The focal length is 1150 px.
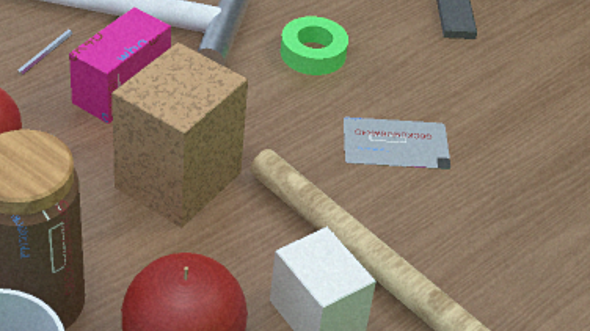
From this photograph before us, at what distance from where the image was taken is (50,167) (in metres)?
0.71

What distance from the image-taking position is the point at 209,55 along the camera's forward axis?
3.231ft

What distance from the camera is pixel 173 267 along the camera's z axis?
747 millimetres

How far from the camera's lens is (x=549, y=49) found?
1.06 m

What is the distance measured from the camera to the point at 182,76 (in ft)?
2.76

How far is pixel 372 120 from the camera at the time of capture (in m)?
0.97

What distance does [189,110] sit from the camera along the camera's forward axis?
2.673 feet

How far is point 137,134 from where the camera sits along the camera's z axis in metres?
0.83
